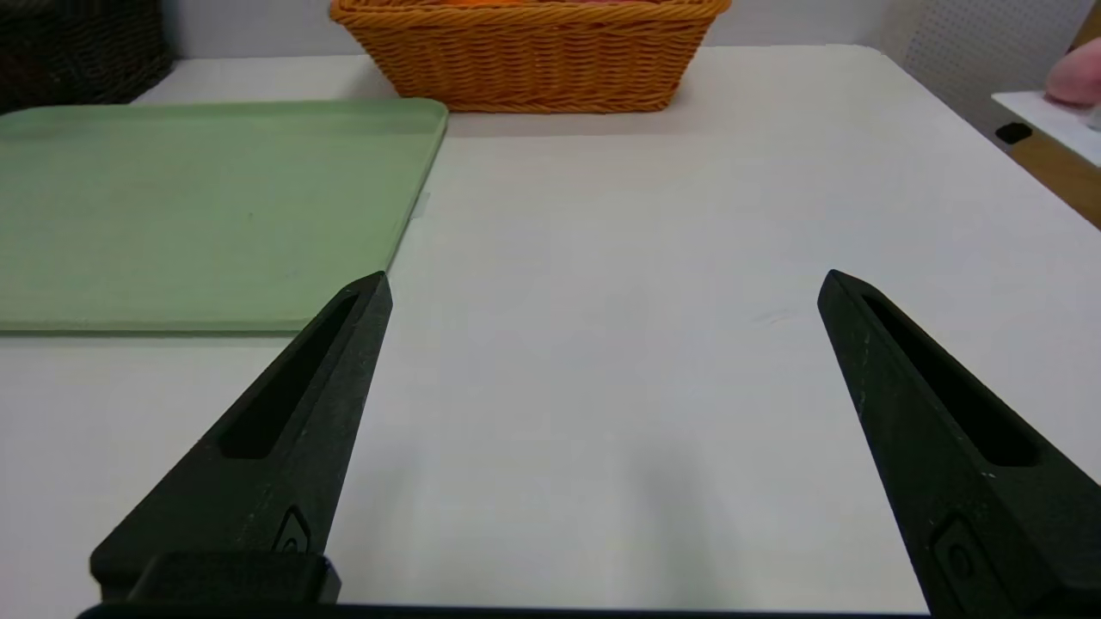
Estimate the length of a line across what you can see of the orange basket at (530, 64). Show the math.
True size: about 24.3 cm
Opposite edges: (372, 56), (693, 56)
Size in the image = 693 - 372 = 321 px
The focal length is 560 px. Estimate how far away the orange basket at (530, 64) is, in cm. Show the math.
Distance = focal length * true size / size in the image = 560 * 24.3 / 321 = 42.4 cm
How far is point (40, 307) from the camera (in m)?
0.288
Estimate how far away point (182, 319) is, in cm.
28.1
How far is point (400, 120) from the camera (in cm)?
45.4
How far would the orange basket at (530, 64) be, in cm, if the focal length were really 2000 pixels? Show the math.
Distance = focal length * true size / size in the image = 2000 * 24.3 / 321 = 151.4 cm
